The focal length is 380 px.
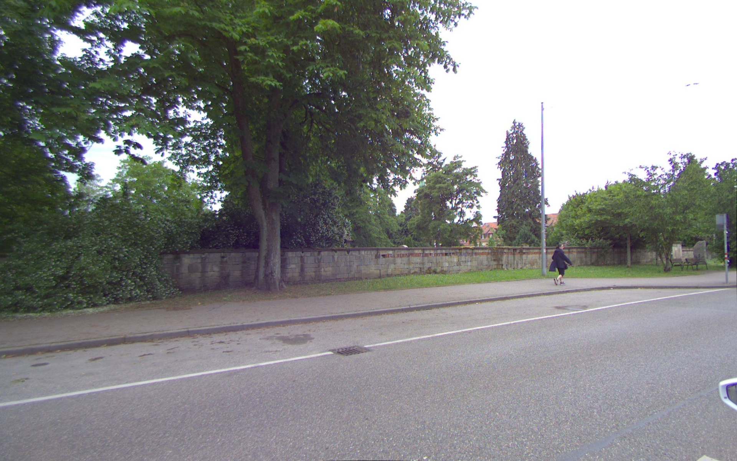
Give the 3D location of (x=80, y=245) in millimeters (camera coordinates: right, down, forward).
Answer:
(-7147, 278, 9282)

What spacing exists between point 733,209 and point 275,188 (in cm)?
3098

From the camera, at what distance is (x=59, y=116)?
953 centimetres

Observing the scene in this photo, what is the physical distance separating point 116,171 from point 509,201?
54.8 meters

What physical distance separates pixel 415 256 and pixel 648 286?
928cm

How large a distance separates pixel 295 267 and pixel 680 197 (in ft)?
71.7

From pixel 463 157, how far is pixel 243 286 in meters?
48.2

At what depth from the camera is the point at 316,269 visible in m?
15.2

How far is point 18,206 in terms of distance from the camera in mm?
14149

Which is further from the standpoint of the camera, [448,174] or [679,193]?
[448,174]

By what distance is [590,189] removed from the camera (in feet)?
104

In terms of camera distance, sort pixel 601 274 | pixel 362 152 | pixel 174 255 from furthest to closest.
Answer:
pixel 601 274
pixel 362 152
pixel 174 255

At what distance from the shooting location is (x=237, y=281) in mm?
13605

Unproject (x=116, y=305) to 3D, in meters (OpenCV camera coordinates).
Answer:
(-6.16, 1.69, 9.13)

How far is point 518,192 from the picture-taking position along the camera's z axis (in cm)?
5431

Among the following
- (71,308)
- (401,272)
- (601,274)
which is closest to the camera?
(71,308)

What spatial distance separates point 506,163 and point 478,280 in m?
45.4

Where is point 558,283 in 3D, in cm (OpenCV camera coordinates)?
(710, 184, 1435)

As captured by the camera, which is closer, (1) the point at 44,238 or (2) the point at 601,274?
(1) the point at 44,238

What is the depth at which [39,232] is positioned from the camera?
961 centimetres

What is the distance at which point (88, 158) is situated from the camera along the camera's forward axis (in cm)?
1400

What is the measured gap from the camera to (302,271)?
14.9 metres

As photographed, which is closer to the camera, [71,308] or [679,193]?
[71,308]
